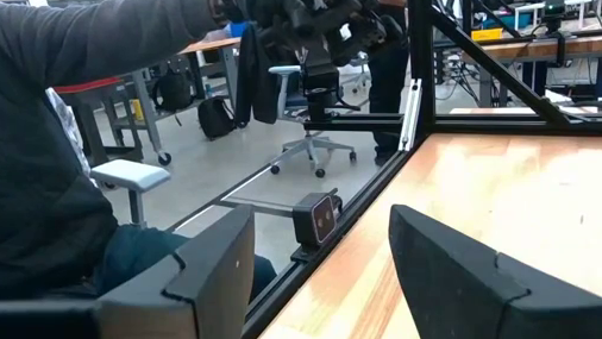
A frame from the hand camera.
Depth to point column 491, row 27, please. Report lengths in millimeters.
2091 mm
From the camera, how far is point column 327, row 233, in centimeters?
44.0 cm
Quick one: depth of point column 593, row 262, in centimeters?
36.2 cm
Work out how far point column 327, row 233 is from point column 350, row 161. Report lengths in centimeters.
269.6 cm
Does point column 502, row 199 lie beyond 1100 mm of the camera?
No
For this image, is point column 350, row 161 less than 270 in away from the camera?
Yes
